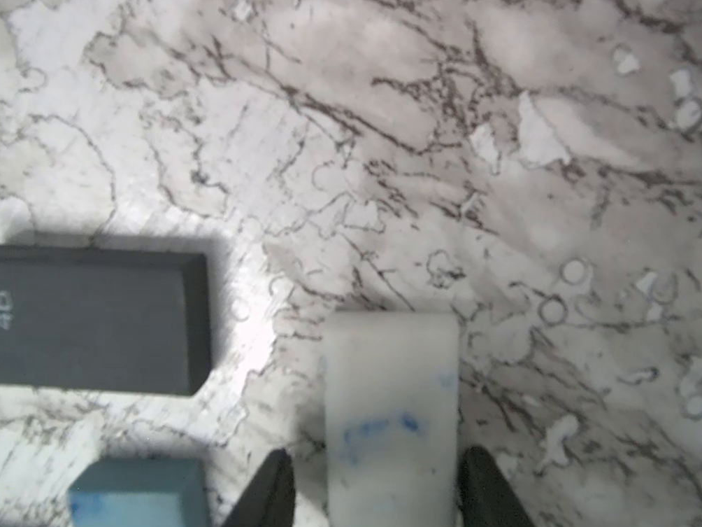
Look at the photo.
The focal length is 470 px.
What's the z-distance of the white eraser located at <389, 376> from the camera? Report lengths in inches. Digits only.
3.5
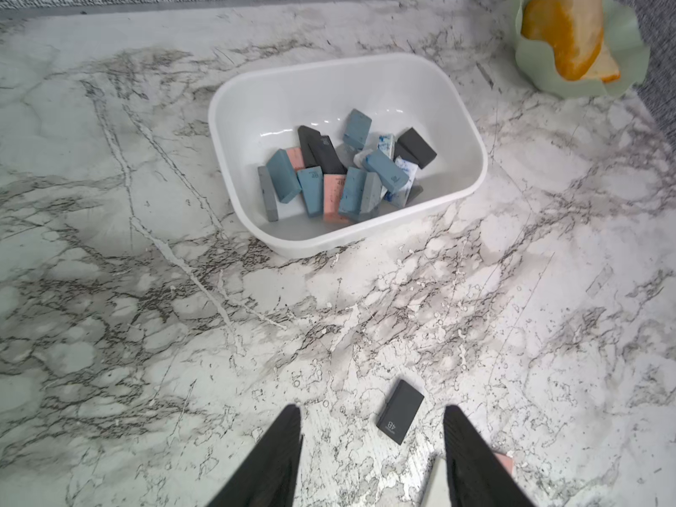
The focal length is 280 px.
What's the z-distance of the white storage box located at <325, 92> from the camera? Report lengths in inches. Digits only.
11.7
